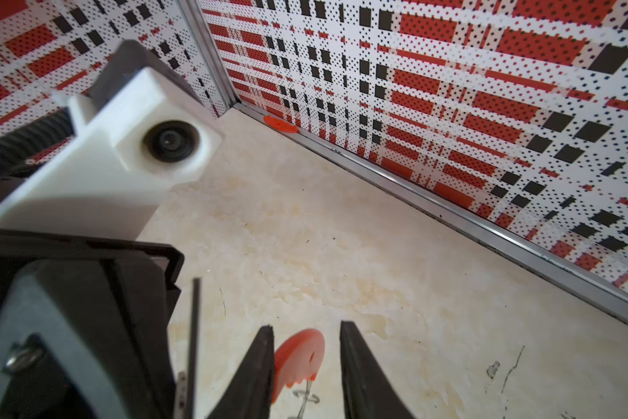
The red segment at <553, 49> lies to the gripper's right.
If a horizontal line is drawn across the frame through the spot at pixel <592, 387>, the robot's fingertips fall above it.
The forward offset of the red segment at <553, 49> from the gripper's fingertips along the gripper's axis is 212 mm.
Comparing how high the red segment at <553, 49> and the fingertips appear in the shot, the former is higher.
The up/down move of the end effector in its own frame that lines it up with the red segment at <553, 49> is 113 mm up.
